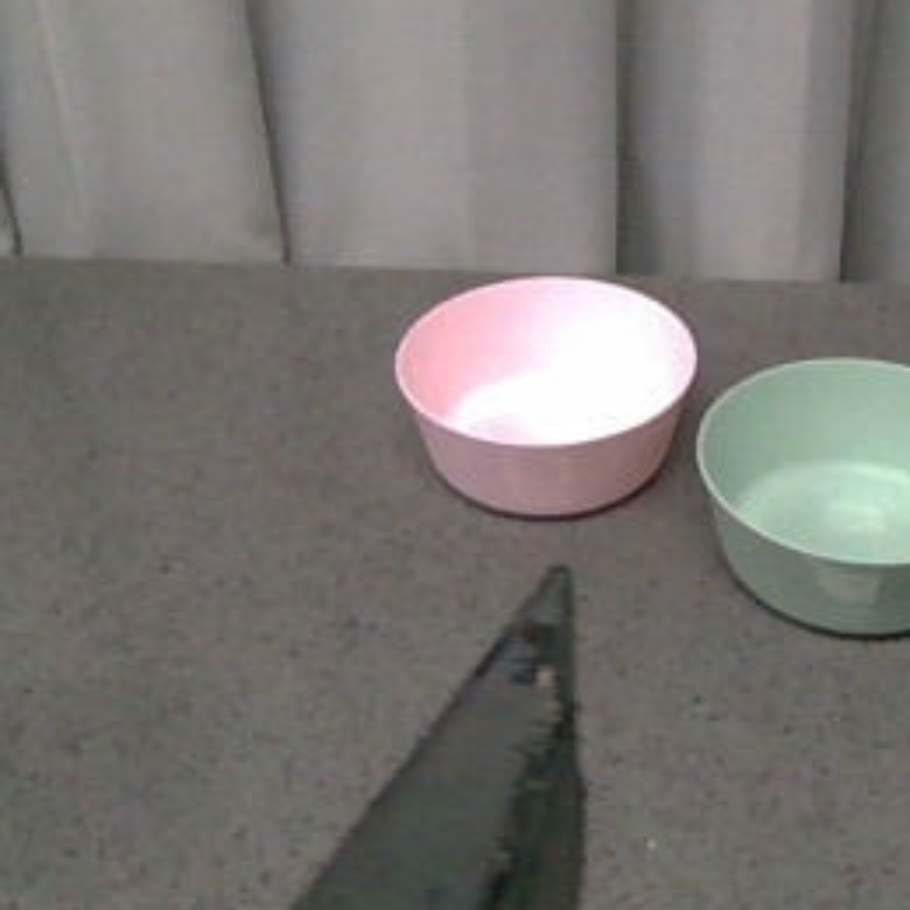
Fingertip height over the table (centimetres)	28
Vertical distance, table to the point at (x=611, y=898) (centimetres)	0
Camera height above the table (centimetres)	34
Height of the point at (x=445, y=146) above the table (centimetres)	7
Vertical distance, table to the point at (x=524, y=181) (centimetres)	5
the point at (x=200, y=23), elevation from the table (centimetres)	13
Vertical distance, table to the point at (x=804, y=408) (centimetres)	3
